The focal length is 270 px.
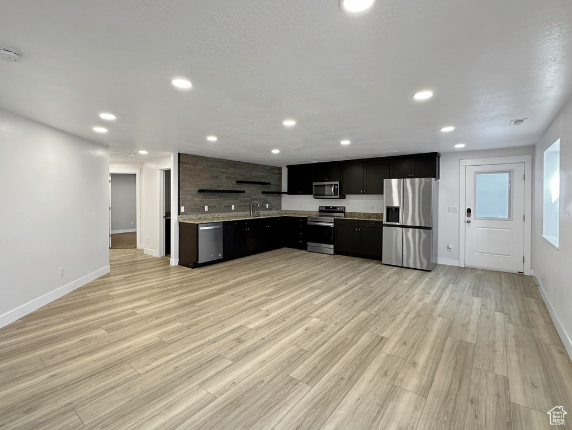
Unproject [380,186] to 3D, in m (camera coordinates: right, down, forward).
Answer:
(2.20, -0.67, 6.29)

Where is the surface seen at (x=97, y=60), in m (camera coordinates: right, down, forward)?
(-1.30, -1.06, 1.86)

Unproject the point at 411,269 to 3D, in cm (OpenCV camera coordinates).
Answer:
(256, 110, 553)

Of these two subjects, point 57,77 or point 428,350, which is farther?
point 428,350

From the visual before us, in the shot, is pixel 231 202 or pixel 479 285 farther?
pixel 231 202

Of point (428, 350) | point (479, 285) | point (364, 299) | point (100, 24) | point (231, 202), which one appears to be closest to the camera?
point (100, 24)

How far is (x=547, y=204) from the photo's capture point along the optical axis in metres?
3.94

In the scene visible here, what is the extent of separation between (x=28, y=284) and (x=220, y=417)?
3197mm

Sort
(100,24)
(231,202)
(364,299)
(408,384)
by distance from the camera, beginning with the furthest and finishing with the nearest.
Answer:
(231,202)
(364,299)
(408,384)
(100,24)

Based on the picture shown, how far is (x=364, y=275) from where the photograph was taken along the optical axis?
16.4 ft

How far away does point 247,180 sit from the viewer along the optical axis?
7.23m

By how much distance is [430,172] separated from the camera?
557 centimetres

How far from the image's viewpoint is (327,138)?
169 inches

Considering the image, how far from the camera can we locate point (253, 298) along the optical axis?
3828 mm

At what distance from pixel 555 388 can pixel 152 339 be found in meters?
3.43

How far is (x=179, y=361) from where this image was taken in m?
2.33

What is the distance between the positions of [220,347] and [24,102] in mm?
3091

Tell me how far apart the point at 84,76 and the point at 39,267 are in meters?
2.76

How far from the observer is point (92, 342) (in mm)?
2637

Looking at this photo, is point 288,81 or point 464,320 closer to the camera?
point 288,81

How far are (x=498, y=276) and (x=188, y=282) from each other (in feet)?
18.2

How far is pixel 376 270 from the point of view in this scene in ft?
17.6

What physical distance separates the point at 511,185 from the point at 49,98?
700 cm
